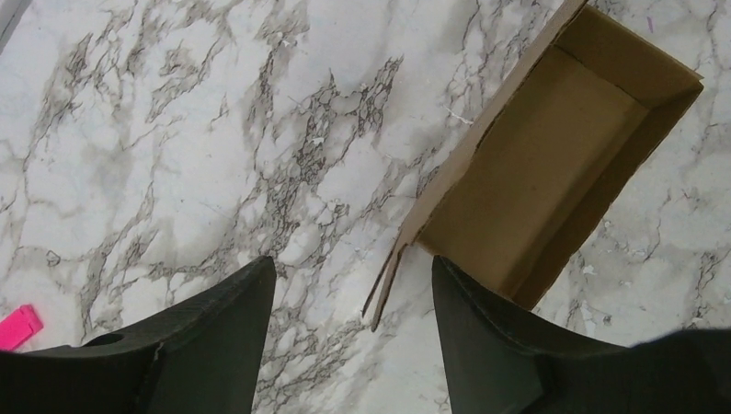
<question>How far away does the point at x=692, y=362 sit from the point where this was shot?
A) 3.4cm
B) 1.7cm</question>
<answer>A) 3.4cm</answer>
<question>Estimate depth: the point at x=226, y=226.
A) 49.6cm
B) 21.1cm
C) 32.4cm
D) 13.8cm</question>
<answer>C) 32.4cm</answer>
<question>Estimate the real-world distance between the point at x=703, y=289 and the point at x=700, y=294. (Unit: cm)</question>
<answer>0.5cm</answer>
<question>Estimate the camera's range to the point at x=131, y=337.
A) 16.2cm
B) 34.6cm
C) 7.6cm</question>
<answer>C) 7.6cm</answer>
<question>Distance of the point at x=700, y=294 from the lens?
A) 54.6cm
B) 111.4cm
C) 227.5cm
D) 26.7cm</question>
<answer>D) 26.7cm</answer>
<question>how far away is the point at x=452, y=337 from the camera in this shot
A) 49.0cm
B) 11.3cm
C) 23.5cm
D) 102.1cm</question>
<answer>B) 11.3cm</answer>
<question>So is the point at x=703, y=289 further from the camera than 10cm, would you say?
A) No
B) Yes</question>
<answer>B) Yes</answer>
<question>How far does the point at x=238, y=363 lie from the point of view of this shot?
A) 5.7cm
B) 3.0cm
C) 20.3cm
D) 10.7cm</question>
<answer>D) 10.7cm</answer>
